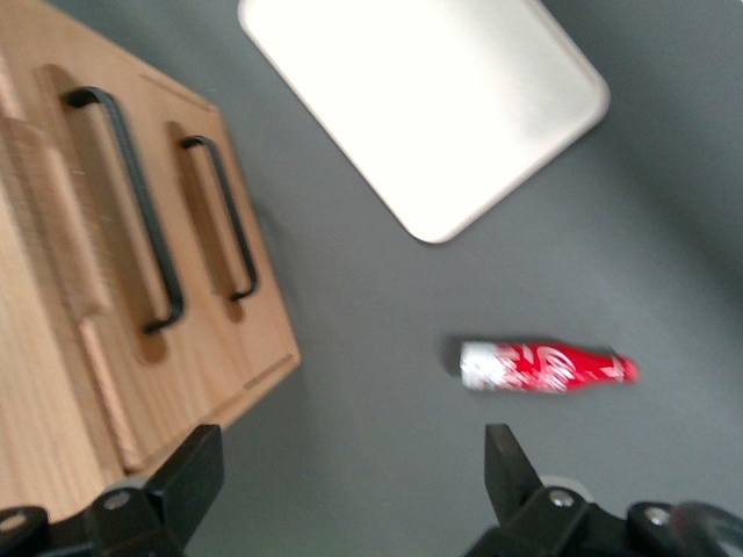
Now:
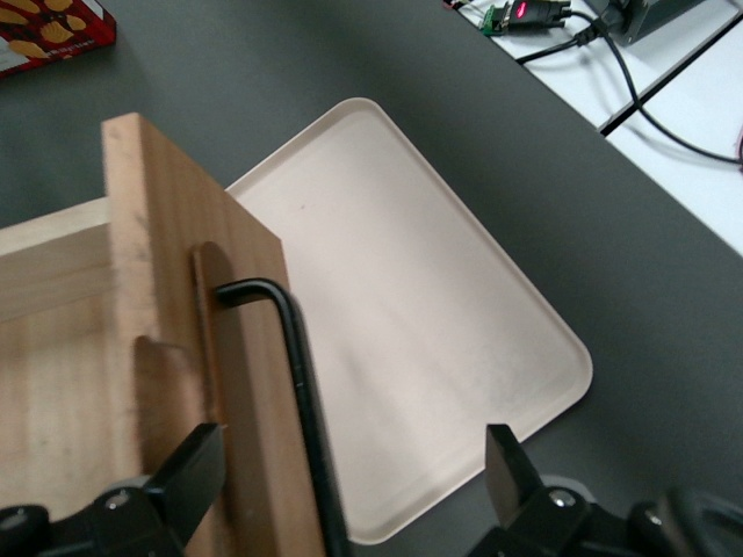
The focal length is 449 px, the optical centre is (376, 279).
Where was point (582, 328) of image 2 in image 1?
[599, 64]
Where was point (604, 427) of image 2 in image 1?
[611, 142]
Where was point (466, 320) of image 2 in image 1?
[503, 67]
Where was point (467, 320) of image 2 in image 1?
[504, 67]
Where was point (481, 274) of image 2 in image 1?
[516, 24]
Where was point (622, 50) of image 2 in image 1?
out of view
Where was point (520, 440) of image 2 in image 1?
[547, 158]
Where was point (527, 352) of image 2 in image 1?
[554, 88]
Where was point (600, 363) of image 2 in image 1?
[612, 92]
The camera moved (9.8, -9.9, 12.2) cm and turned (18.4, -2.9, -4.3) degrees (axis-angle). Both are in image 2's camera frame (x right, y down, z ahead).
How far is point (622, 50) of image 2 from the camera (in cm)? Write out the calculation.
Same point in image 1: out of view, so can't triangulate
Depth by eye ≈ 46.8 cm
